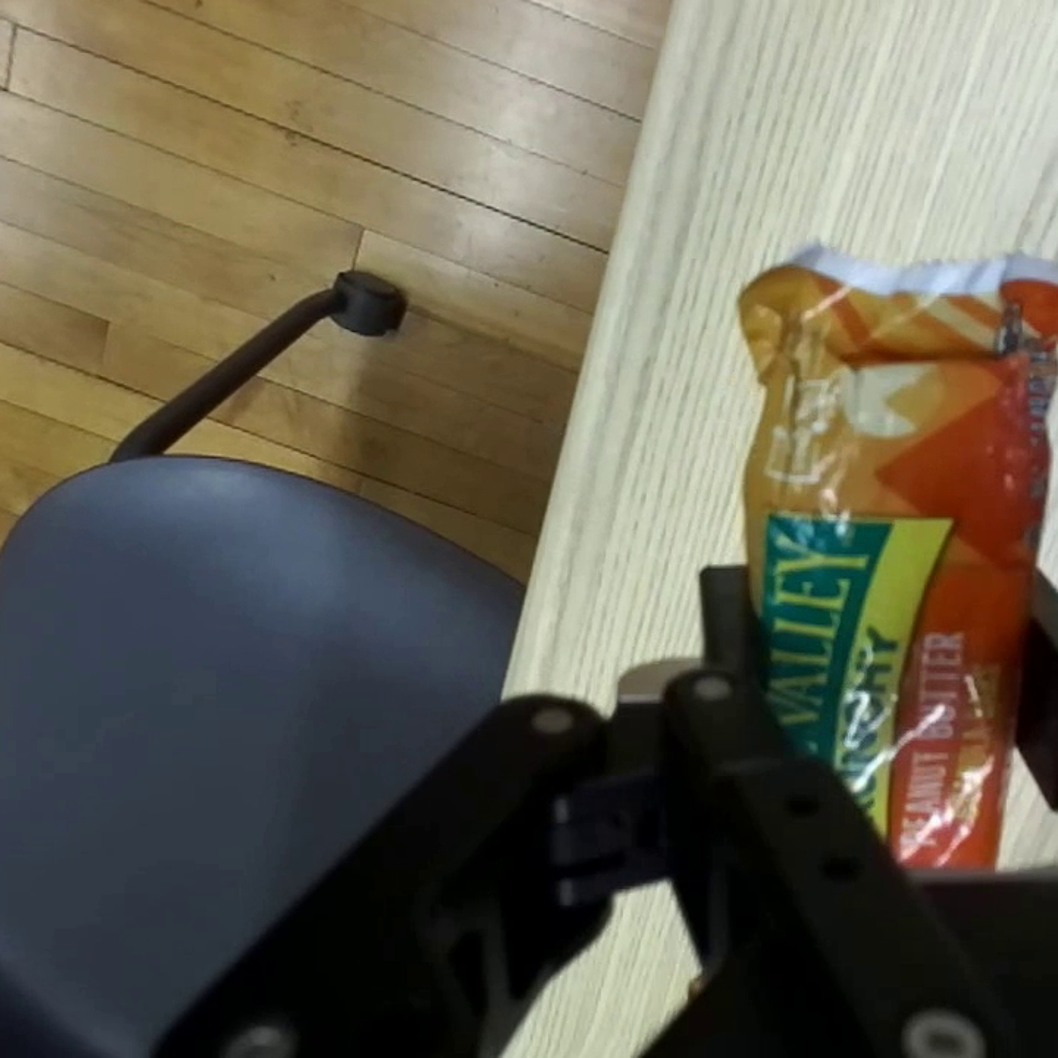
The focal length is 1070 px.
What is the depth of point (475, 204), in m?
0.976
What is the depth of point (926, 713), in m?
0.146
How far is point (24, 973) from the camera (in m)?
0.709
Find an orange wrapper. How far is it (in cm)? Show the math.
Position in the image: (904, 354)
Opposite edges: (747, 523), (1035, 573)
Size in the image = √((1035 - 747)² + (573 - 523)²) = 292 px
Physical size ≈ 3.9 cm
Distance from the camera = focal length × physical size / size in the image = 1070 × 3.9 / 292 = 14.3 cm
